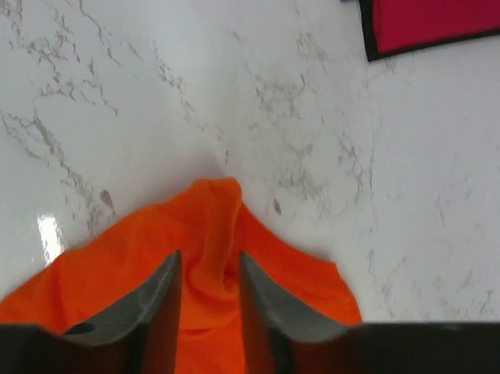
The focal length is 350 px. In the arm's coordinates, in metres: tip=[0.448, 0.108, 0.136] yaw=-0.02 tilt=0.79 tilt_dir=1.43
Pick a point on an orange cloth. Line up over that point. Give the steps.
Orange cloth: at (206, 222)
Going straight down, the gripper lands at: (192, 230)
Offset right in the image ≈ 0.011 m
Offset up in the image ≈ 0.006 m
Image right, in the arm's axes = (cos(yaw), sin(yaw)) = (cos(-0.02), sin(-0.02)) = (1.000, -0.020)
Image up, in the arm's axes = (-sin(yaw), cos(yaw)) = (0.020, 1.000)
Move = offset right × image right + offset up × image up = 0.011 × (1.000, -0.020) + 0.006 × (0.020, 1.000) = (0.011, 0.006) m
New position = tip + move = (0.448, 0.108) + (0.011, 0.006) = (0.459, 0.114) m
Distance to move = √(0.011² + 0.006²) = 0.013 m
Lined up to begin with (within 0.02 m)? 0.013 < 0.02, so yes
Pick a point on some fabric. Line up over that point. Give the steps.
Fabric: at (398, 26)
Going straight down, the gripper lands at: (192, 230)
Offset right in the image ≈ 0.146 m
Offset up in the image ≈ 0.144 m
Image right, in the arm's axes = (cos(yaw), sin(yaw)) = (cos(-0.02), sin(-0.02)) = (1.000, -0.020)
Image up, in the arm's axes = (-sin(yaw), cos(yaw)) = (0.020, 1.000)
Move = offset right × image right + offset up × image up = 0.146 × (1.000, -0.020) + 0.144 × (0.020, 1.000) = (0.149, 0.141) m
New position = tip + move = (0.448, 0.108) + (0.149, 0.141) = (0.597, 0.249) m
Distance to move = √(0.149² + 0.141²) = 0.205 m
Lined up to begin with (within 0.02 m)? 0.205 ≥ 0.02, so no
